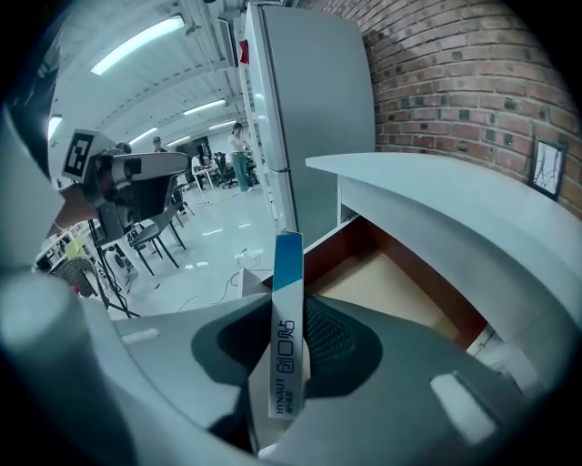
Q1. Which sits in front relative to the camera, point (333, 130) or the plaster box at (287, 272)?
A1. plaster box at (287, 272)

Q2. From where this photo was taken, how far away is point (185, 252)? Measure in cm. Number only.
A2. 126.9

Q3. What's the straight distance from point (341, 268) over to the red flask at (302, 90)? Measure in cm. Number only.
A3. No red flask visible.

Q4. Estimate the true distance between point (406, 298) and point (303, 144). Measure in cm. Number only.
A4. 60.2

